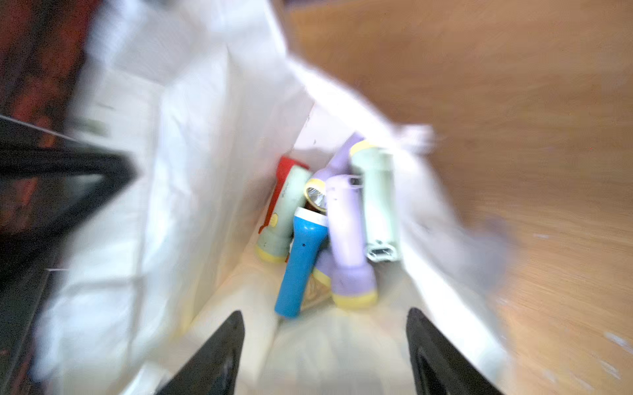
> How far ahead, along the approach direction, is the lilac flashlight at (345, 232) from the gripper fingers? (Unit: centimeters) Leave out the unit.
11.9
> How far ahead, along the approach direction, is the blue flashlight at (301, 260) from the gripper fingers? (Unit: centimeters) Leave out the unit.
13.3
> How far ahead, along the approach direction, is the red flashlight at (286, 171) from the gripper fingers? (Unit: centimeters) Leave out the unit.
23.3
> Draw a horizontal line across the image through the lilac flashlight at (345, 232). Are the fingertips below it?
yep
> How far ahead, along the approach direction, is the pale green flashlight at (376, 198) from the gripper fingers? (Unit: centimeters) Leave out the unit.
13.7
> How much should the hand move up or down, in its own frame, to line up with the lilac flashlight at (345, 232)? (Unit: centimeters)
down 3.9
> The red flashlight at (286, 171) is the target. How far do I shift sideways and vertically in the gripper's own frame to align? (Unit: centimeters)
left 5.0 and down 2.2
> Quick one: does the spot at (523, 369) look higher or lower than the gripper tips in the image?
lower
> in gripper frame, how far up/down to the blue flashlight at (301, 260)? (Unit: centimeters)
down 8.5
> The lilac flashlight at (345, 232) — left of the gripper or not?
nope
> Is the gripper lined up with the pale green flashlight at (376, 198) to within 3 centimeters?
nope
